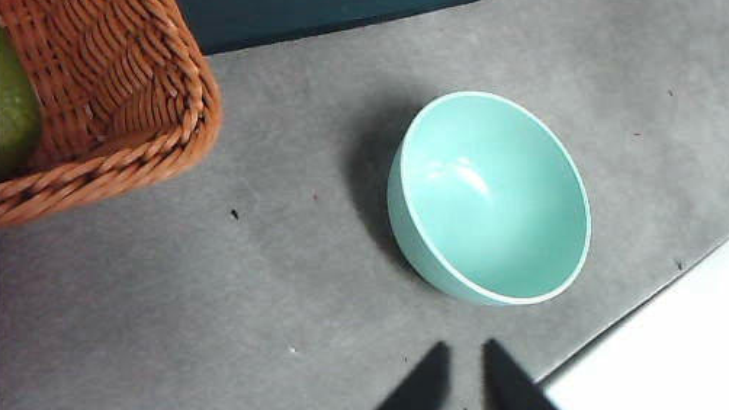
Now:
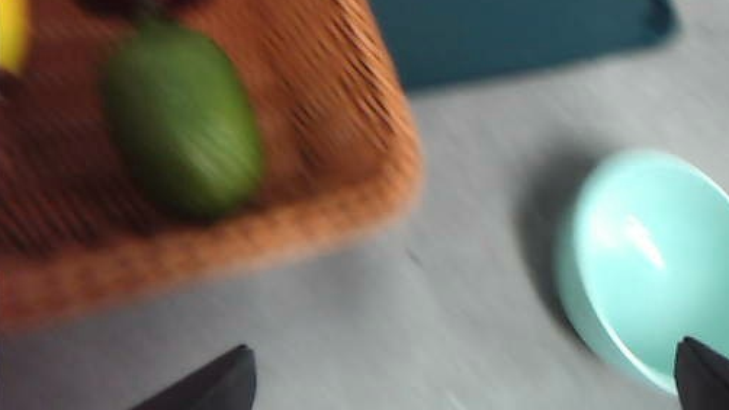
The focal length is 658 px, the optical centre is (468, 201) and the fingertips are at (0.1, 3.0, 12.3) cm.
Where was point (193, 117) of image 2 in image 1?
out of view
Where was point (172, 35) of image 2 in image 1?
out of view
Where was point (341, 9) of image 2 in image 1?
out of view
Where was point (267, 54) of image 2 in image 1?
[43, 13]
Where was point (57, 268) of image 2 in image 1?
out of view
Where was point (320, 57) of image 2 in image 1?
[97, 6]
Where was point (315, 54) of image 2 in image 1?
[92, 4]
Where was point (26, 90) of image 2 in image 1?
out of view
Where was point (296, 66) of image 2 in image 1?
[74, 19]
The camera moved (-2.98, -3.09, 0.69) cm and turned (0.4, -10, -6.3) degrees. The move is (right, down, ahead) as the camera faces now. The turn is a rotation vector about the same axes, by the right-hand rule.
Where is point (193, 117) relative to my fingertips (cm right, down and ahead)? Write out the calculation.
Same point in image 1: out of view, so can't triangulate
Estimated depth ≈ 24.6 cm
Right of the camera = (x - centre x) * depth / focal length = (193 - 468) * 24.6 / 658 = -10.3 cm
Down from the camera = (y - centre y) * depth / focal length = (117 - 201) * 24.6 / 658 = -3.1 cm
From the fingertips = (right, down, depth) - fingertips = (-10.3, -3.1, 24.6) - (0.1, 3.0, 12.3) = (-10.4, -6.1, 12.3) cm
Between the fingers? no
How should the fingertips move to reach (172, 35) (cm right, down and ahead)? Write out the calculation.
Same point in image 1: out of view, so can't triangulate
Estimated depth ≈ 25.9 cm
Right of the camera = (x - centre x) * depth / focal length = (172 - 468) * 25.9 / 658 = -11.7 cm
Down from the camera = (y - centre y) * depth / focal length = (35 - 201) * 25.9 / 658 = -6.5 cm
From the fingertips = (right, down, depth) - fingertips = (-11.7, -6.5, 25.9) - (0.1, 3.0, 12.3) = (-11.8, -9.5, 13.6) cm
Between the fingers? no
